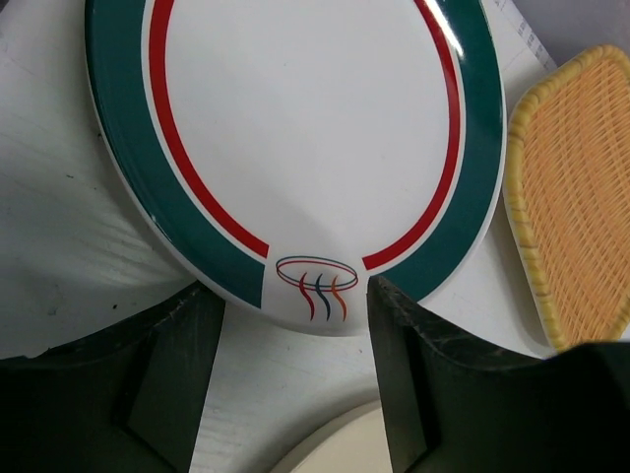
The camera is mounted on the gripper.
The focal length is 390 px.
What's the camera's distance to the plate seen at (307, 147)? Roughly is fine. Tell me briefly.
The estimated depth of the plate seen at (307, 147) from the camera is 17 cm.
